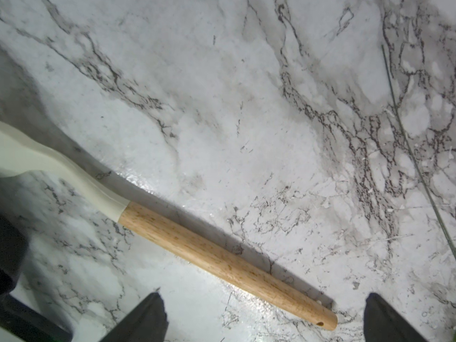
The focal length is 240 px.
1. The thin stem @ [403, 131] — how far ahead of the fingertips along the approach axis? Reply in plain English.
Moving straight along its axis, the tool tip reaches the level of the thin stem @ [403, 131] after 9.9 centimeters.
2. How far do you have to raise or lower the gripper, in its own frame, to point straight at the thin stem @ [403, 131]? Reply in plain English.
Viewed through the wrist-mounted camera, the thin stem @ [403, 131] is displaced vertically from the gripper's boresight by 3.5 centimeters up.
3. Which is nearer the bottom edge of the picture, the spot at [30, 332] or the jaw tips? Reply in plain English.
The spot at [30, 332] is closer to the bottom edge than the jaw tips.
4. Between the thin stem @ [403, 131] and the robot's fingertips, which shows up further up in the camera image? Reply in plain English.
The thin stem @ [403, 131] is further up in the camera image.
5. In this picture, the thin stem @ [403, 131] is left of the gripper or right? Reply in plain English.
To grasp the thin stem @ [403, 131], the jaws have to slide right.
